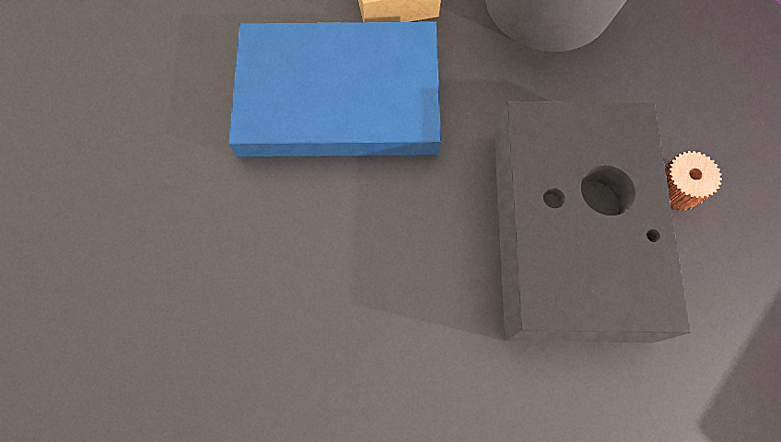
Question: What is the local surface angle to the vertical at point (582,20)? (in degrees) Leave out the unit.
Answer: 4

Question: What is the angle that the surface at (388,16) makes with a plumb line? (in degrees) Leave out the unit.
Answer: 0

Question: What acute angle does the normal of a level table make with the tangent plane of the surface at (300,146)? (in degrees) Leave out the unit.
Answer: 2

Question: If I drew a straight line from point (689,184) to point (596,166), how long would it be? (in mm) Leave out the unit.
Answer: 69

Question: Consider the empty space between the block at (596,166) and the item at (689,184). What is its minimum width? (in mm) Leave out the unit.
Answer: 14

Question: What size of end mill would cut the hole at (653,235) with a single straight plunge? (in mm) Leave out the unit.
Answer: 8

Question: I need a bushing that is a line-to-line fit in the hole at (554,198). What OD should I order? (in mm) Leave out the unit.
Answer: 13

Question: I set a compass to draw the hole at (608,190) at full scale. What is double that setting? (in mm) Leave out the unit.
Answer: 31

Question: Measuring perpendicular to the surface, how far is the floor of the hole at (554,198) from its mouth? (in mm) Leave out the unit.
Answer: 9

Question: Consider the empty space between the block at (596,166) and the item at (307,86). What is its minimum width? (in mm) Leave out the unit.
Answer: 39

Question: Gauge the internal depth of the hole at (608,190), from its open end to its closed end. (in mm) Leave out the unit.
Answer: 24

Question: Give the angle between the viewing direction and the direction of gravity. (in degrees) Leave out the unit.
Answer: 19

